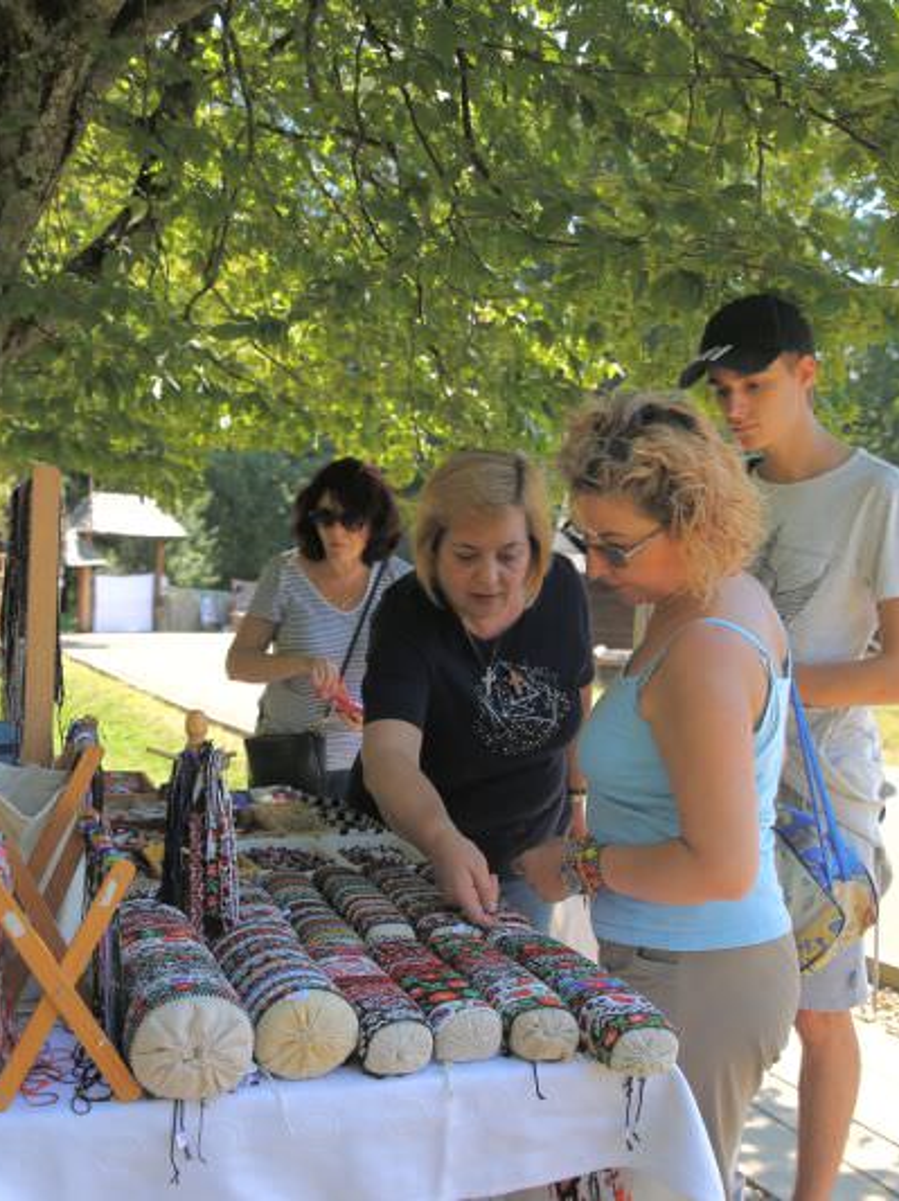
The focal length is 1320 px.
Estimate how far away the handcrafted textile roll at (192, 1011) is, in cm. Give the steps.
Edge pixels: (156, 898), (173, 1101)
Physical size ~ 25.3 cm
Apparent size = sqrt((173 - 156)**2 + (1101 - 898)**2) = 204 px
Depth = focal length * physical size / apparent size = 1320 * 25.3 / 204 = 163.7 cm
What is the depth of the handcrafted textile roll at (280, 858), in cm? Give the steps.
Edge pixels: (238, 856), (333, 860)
Physical size ~ 18.4 cm
Apparent size = sqrt((333 - 238)**2 + (860 - 856)**2) = 95 px
Depth = focal length * physical size / apparent size = 1320 * 18.4 / 95 = 255.7 cm
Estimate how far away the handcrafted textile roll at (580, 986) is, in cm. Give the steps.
Edge pixels: (486, 931), (670, 1068)
Physical size ~ 31.1 cm
Apparent size = sqrt((670 - 486)**2 + (1068 - 931)**2) = 229 px
Depth = focal length * physical size / apparent size = 1320 * 31.1 / 229 = 179.3 cm
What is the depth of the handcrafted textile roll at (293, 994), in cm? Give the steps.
Edge pixels: (236, 903), (351, 1056)
Physical size ~ 24.6 cm
Apparent size = sqrt((351 - 236)**2 + (1056 - 903)**2) = 191 px
Depth = focal length * physical size / apparent size = 1320 * 24.6 / 191 = 170.0 cm
